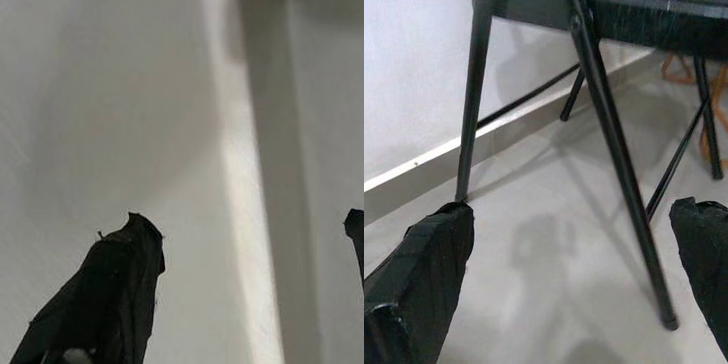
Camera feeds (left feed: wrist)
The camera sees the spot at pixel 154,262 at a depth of 101 mm.
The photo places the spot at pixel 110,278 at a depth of 78 mm.
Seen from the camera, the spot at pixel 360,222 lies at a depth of 96 mm.
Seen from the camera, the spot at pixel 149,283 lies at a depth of 95 mm.
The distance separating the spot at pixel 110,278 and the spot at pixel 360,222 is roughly 55 mm.
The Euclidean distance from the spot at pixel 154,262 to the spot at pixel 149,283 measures 6 mm.
